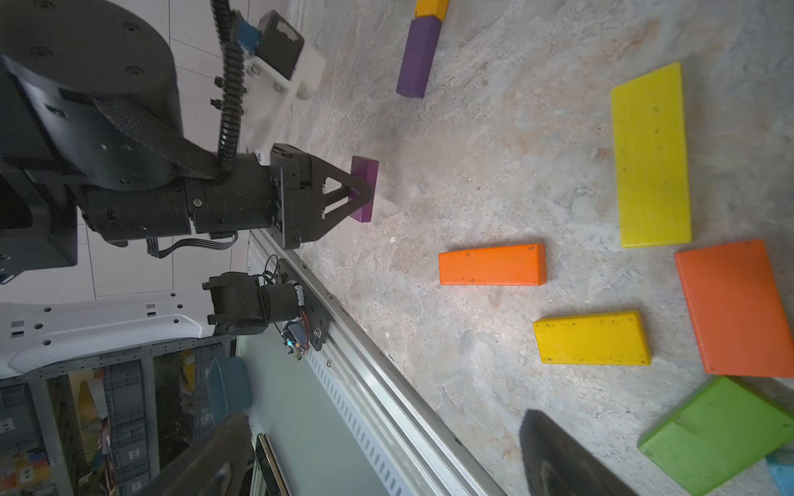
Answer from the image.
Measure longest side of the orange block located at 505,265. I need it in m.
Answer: The longest side of the orange block located at 505,265 is approximately 0.090 meters.
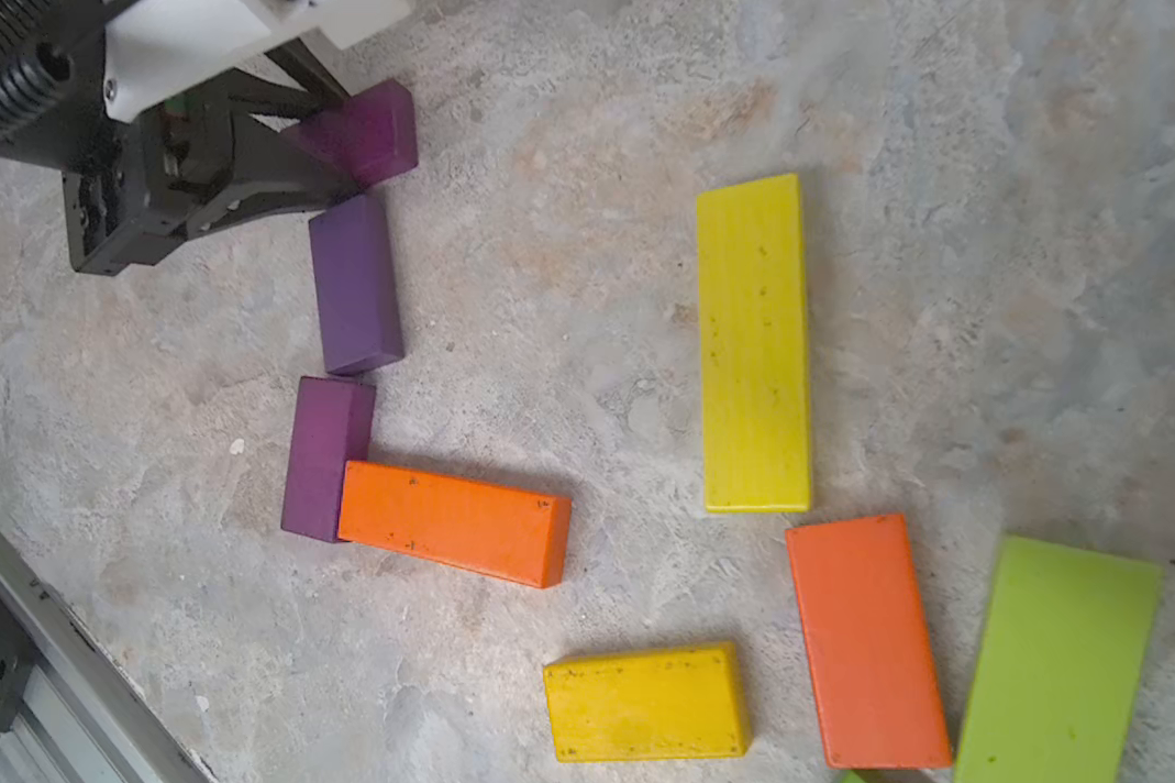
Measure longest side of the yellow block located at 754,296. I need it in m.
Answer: The longest side of the yellow block located at 754,296 is approximately 0.090 meters.
